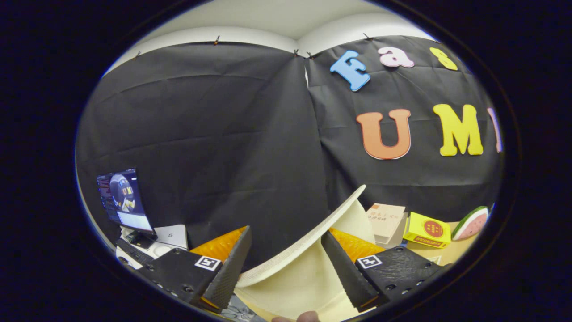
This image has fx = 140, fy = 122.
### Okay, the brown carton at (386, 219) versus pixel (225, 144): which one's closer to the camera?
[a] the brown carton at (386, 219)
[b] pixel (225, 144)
[a] the brown carton at (386, 219)

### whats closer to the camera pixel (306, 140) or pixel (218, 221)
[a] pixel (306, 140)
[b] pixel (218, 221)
[b] pixel (218, 221)

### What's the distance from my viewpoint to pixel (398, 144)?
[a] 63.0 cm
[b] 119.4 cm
[a] 63.0 cm

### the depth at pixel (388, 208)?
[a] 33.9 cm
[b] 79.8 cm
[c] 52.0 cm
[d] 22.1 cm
[c] 52.0 cm

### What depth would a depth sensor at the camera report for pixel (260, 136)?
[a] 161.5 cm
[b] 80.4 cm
[b] 80.4 cm

